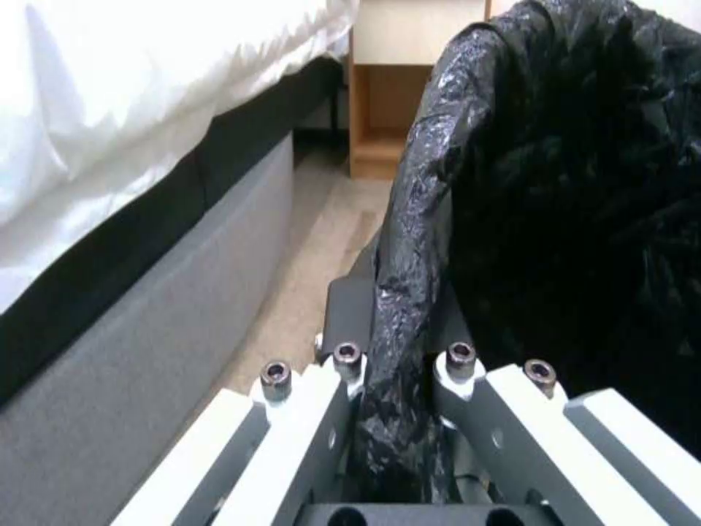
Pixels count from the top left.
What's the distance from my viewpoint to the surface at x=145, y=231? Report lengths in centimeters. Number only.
42
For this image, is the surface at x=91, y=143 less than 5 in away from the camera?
nope
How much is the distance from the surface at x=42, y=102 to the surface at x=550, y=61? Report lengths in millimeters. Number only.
307
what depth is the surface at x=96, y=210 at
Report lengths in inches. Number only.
12
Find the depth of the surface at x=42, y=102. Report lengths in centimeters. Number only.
24
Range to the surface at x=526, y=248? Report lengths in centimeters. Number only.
20
